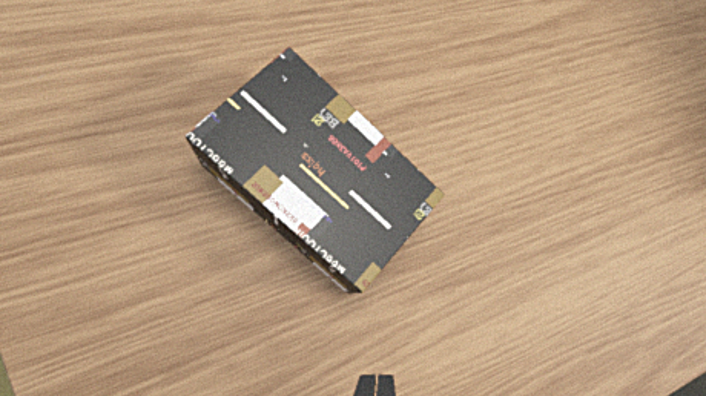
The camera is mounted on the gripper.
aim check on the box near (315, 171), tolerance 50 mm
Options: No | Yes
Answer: No
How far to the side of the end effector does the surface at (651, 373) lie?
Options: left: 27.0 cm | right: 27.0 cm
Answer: right: 27.0 cm
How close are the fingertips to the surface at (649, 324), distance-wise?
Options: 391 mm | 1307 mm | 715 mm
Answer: 391 mm
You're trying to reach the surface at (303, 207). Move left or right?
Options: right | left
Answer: left
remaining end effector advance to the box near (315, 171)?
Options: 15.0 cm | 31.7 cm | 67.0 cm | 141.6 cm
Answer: 15.0 cm
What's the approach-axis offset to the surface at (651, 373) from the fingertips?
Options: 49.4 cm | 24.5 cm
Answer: 24.5 cm
